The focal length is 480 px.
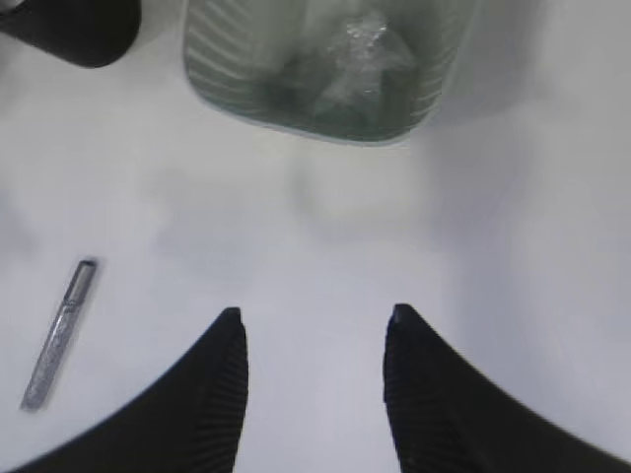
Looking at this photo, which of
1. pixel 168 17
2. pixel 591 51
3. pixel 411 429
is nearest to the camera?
pixel 411 429

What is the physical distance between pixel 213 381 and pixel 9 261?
0.39 metres

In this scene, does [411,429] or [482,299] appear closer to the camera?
[411,429]

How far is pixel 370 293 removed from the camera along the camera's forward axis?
35.0 centimetres

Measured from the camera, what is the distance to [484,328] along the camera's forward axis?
33.8 cm

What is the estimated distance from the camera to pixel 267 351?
1.193ft

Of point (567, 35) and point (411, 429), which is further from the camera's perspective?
point (567, 35)

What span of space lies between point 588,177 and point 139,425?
33.1cm

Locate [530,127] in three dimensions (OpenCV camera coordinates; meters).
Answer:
(0.144, -0.061, 0.329)

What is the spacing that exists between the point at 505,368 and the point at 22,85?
0.42 metres

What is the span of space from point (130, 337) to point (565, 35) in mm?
382

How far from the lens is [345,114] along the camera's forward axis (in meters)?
0.30

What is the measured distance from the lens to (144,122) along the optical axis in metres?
0.37

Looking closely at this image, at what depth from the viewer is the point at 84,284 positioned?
0.38 meters

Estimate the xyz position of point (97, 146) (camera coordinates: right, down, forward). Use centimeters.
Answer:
(-17.2, -5.6, 38.1)

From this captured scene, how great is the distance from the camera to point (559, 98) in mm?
325

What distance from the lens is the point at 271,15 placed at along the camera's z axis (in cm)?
34.8

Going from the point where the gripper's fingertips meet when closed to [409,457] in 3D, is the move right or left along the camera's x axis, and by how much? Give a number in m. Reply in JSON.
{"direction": "right", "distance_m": 0.020}

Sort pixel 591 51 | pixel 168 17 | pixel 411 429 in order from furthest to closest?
pixel 168 17
pixel 591 51
pixel 411 429

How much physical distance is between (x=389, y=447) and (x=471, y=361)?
3.42 inches

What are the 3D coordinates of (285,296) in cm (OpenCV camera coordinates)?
(-2.4, 5.8, 36.0)

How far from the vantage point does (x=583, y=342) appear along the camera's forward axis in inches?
12.93

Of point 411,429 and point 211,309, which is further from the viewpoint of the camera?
point 211,309

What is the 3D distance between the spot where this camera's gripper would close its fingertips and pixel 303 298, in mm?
239

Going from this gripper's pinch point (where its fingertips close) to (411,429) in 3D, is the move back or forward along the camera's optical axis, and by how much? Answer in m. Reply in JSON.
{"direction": "back", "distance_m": 0.026}

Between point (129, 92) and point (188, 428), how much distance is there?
1.160 ft

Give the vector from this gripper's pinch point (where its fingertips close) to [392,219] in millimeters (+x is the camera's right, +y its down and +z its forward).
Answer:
(55, -25, 224)
